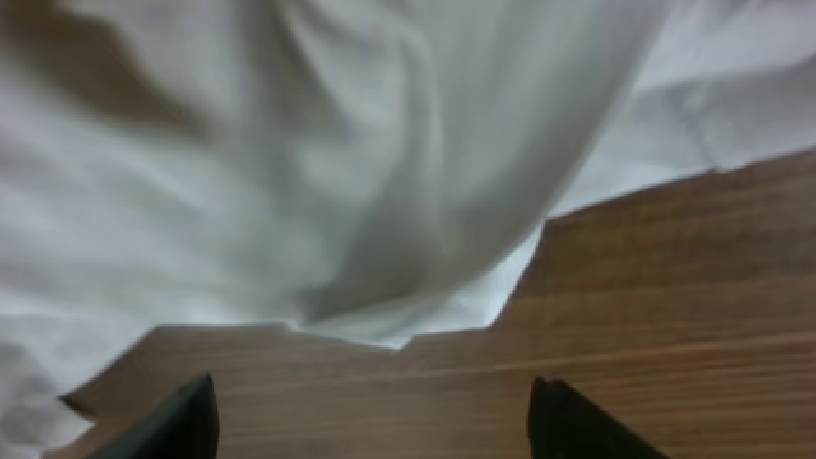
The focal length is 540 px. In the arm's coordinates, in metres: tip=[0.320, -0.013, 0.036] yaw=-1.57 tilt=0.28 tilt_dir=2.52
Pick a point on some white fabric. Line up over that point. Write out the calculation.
White fabric: at (431, 74)
Where the gripper would land: (418, 223)
Gap right in the picture: about 0.001 m
Gap up in the picture: about 0.040 m
Picture right, in the arm's axes = (cos(yaw), sin(yaw)) = (cos(-1.57), sin(-1.57)) = (0.001, -1.000)
Picture up, in the arm's axes = (-sin(yaw), cos(yaw)) = (1.000, 0.001)
Move = gap right * picture right + gap up * picture up = 0.001 * (0.001, -1.000) + 0.040 * (1.000, 0.001) = (0.040, -0.001) m
Goal = tip + move = (0.320, -0.013) + (0.040, -0.001) = (0.360, -0.014) m
Distance to move = sqrt(0.040^2 + (-0.001)^2) = 0.040 m
Lined up already (within 0.02 m)? 0.040 >= 0.02, so no
